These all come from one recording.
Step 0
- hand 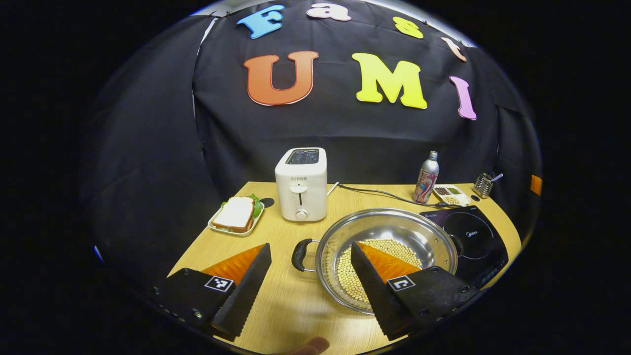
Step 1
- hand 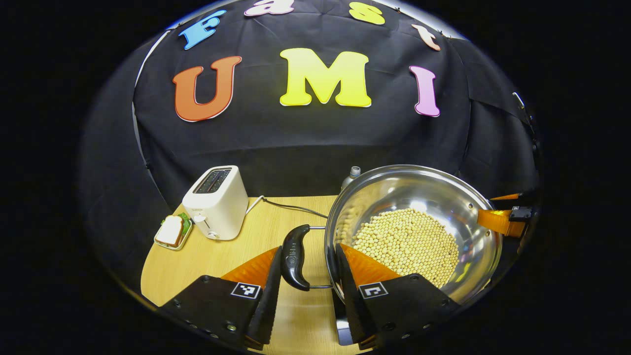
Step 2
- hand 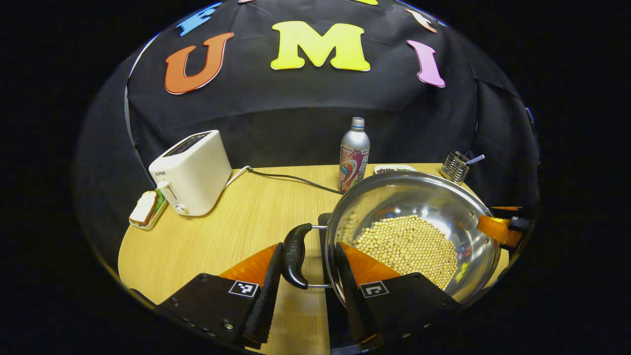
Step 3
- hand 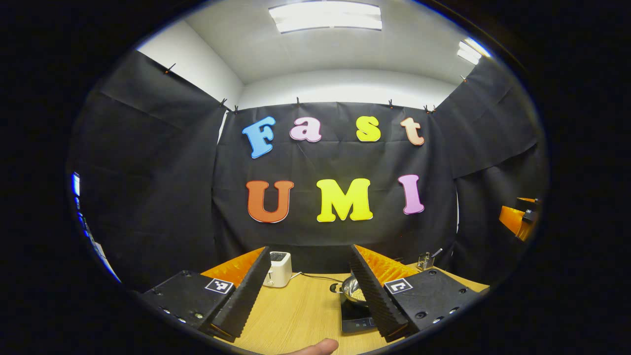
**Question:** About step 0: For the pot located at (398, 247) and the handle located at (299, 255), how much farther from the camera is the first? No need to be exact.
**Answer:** About 6 centimetres further away.

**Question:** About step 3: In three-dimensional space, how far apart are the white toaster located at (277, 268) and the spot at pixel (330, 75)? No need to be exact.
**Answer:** About 208 centimetres.

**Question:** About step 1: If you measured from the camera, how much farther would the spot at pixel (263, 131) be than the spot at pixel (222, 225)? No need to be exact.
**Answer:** About 20 centimetres.

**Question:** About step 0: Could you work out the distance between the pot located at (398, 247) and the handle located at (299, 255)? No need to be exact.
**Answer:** They're about 22 centimetres apart.

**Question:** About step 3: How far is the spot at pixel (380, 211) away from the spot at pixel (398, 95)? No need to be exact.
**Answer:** My estimate is 140 centimetres.

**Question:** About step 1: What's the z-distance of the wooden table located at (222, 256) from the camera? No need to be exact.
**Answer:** It's 32 centimetres away.

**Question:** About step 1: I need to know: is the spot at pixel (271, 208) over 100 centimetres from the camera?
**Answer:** No

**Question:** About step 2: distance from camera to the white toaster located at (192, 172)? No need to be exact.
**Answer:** 24 centimetres from the camera.

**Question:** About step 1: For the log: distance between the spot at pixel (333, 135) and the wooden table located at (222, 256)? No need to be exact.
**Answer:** Roughly 59 centimetres in a straight line.

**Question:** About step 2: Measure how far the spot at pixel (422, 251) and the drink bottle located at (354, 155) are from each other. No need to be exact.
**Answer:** roughly 23 centimetres

